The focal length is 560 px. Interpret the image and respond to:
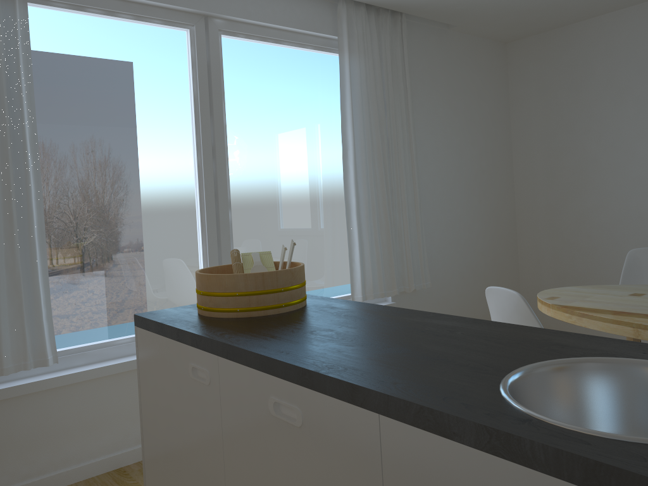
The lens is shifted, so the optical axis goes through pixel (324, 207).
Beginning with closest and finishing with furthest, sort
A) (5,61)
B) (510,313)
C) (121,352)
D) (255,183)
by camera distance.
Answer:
(510,313), (5,61), (121,352), (255,183)

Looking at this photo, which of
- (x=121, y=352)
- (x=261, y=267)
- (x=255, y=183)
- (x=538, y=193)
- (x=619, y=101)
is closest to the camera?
(x=261, y=267)

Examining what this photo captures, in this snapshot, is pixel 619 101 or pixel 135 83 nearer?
pixel 135 83

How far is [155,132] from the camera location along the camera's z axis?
316 centimetres

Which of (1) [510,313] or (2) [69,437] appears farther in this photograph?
(2) [69,437]

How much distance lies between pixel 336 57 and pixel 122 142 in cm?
171

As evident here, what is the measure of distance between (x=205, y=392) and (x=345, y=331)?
423 millimetres

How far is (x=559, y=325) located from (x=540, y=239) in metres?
0.77

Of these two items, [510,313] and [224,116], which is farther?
[224,116]

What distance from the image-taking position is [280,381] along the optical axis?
4.06 feet

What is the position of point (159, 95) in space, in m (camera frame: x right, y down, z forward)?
(-0.94, -0.64, 3.19)

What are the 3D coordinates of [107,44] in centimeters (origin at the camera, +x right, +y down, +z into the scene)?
(-116, -88, 302)

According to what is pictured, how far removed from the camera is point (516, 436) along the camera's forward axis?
30.8 inches

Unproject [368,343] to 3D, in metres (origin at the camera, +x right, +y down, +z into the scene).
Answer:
(0.11, 0.33, 1.34)

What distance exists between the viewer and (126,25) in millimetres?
3084

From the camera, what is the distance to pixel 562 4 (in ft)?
13.9

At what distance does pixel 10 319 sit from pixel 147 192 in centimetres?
95

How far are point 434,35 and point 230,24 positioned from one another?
6.18ft

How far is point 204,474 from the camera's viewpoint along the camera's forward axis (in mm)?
1557

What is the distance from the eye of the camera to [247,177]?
11.6ft

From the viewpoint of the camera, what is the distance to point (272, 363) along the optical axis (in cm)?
126

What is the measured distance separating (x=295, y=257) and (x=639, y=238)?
2.75 m

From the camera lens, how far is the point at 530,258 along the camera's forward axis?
5.14 meters
